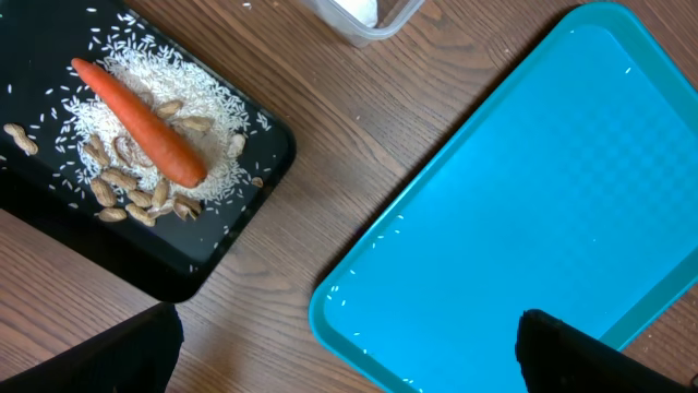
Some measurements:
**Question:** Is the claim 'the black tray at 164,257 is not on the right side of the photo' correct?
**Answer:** yes

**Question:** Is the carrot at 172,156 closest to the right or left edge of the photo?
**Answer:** left

